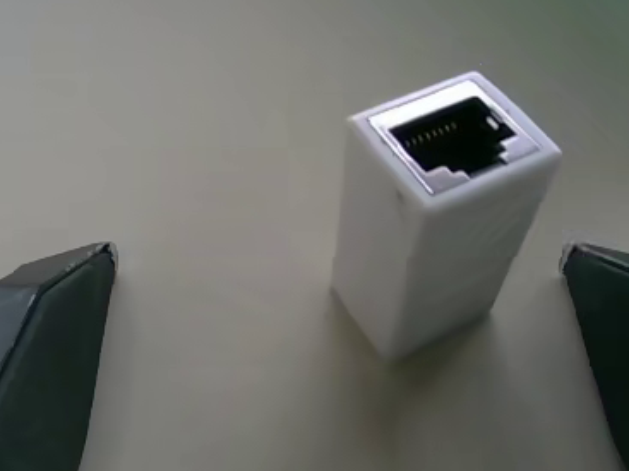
> Guess how far the upright white coupler near [443, 214] is from the lens.
[1] 3.5 centimetres [2] 7.7 centimetres
2
> Report the depth value at the point at [360, 411].
[1] 5.3 centimetres [2] 30.1 centimetres [3] 16.9 centimetres [4] 9.5 centimetres
4
> More than 6.9 centimetres between the camera and the point at [460, 100]?
[1] No [2] Yes
2
> Length of the straight line joining the upright white coupler near [443, 214] and the point at [460, 100]? (in centimeters)
1.9 centimetres
> distance from camera to the point at [389, 288]?
[1] 5.2 centimetres [2] 3.1 centimetres [3] 8.8 centimetres [4] 1.8 centimetres
3
> How far from the camera would you say the point at [566, 357] is?
[1] 35.8 centimetres [2] 10.3 centimetres [3] 19.2 centimetres [4] 66.7 centimetres
2
